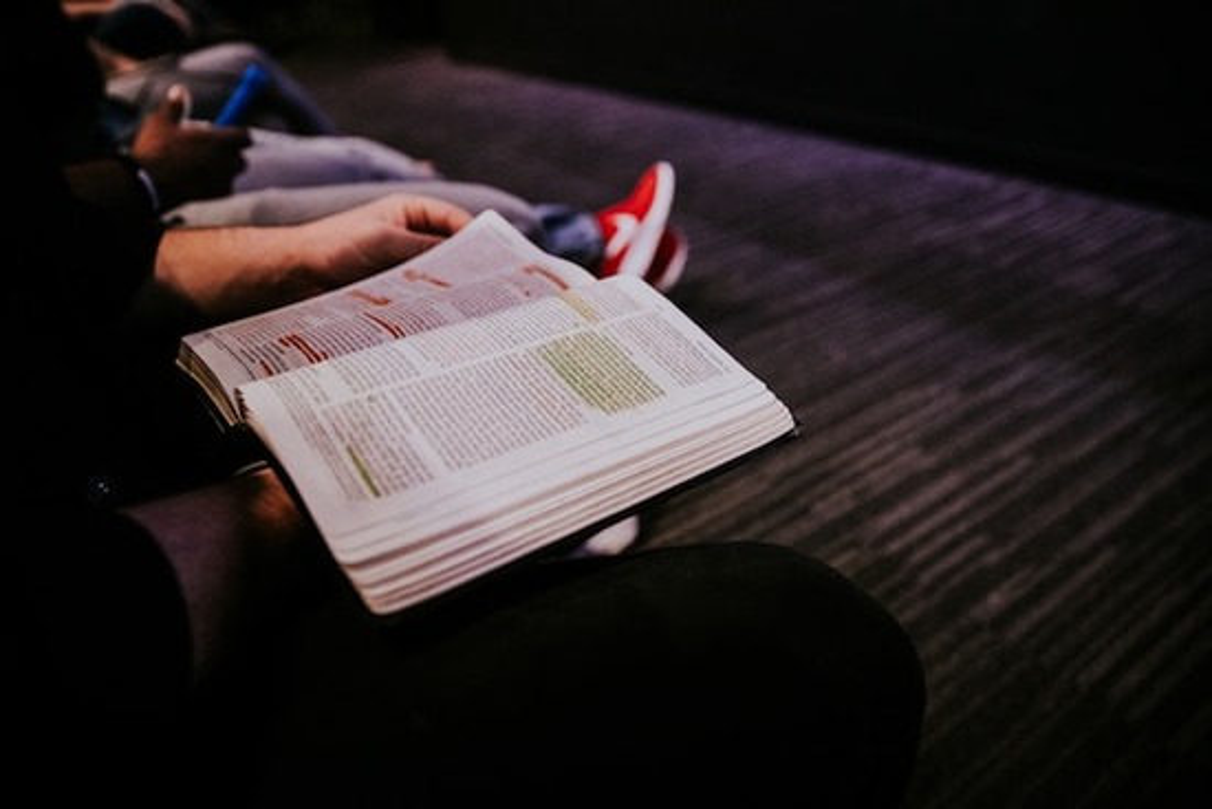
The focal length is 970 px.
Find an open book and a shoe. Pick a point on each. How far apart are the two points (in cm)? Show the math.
Open book: pixel (479, 406), depth ≈ 56.7 cm
Shoe: pixel (635, 223), depth ≈ 127.2 cm
Offset across the image ≈ 26.4 cm
Depth offset = 127.2 - 56.7 = 70.5 cm
Total distance = sqrt(offset across the image^2 + depth offset^2) = sqrt(26.4^2 + 70.5^2) = 75.3 cm
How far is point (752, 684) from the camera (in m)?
0.508
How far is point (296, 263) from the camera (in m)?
0.801
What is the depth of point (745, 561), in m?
0.570
